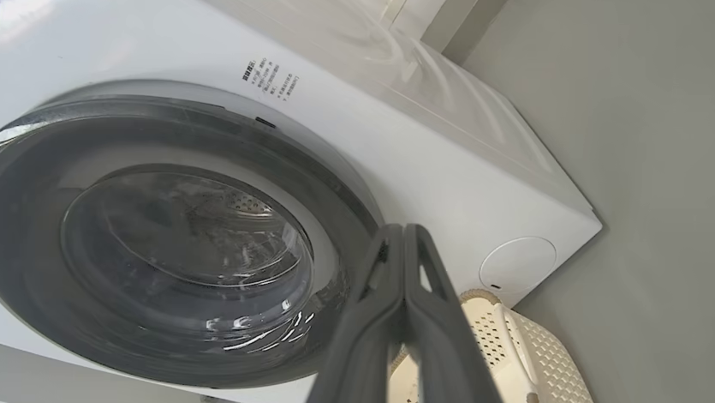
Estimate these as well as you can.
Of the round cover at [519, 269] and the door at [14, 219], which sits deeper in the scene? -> The round cover
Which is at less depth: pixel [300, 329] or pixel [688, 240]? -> Pixel [688, 240]
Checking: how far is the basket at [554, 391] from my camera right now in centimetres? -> 38.5 centimetres
